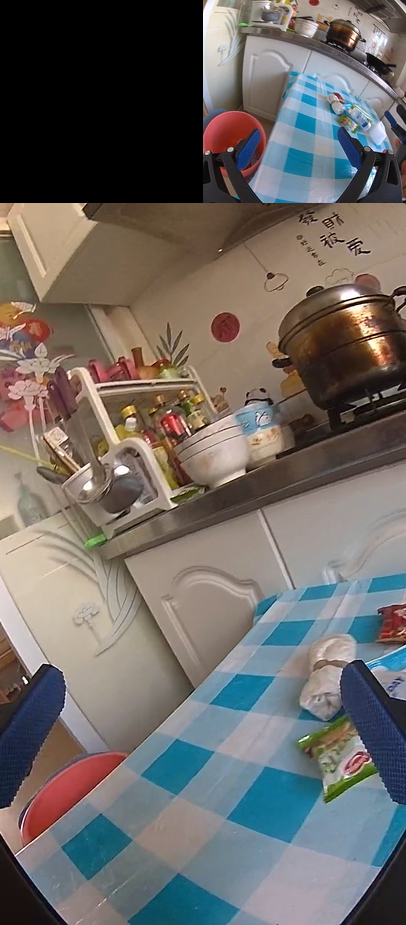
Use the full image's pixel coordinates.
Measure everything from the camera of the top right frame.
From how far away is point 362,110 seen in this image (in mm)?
416

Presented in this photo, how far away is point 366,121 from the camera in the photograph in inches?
11.44

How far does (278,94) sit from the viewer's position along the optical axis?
63.2 centimetres

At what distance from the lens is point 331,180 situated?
5.75 inches

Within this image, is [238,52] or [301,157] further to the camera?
[238,52]

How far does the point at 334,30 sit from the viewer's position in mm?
521

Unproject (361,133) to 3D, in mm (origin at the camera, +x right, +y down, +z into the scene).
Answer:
(222, 123, 308)

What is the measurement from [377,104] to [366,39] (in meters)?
0.745

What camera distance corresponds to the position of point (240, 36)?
16.22 inches

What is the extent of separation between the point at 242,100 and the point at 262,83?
16.64 inches

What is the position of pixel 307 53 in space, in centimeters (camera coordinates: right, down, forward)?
(1.9, -25.6, 46.6)

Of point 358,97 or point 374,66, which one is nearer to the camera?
point 358,97

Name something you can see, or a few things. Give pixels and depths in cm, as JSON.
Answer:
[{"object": "pink bucket", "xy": [222, 123], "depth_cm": 23.9}]

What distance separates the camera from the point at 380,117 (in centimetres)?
68.5

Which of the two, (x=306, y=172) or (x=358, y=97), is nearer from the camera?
(x=306, y=172)

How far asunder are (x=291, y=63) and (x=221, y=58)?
44.0cm

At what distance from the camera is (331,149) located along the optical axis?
0.698 feet

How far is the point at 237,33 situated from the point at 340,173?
0.798 m
